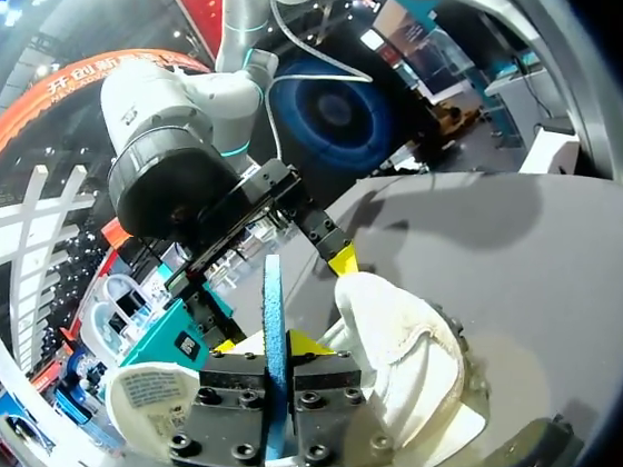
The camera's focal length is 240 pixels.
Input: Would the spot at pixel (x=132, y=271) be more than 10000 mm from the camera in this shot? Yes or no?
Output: No.
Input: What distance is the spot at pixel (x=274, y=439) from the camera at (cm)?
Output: 6.8 cm.
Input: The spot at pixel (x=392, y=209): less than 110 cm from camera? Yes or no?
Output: Yes.
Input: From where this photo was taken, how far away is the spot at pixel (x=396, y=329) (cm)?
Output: 7.8 cm.
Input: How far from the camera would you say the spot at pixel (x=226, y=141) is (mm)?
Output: 288 mm.
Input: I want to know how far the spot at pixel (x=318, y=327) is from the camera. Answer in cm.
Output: 30.3 cm.
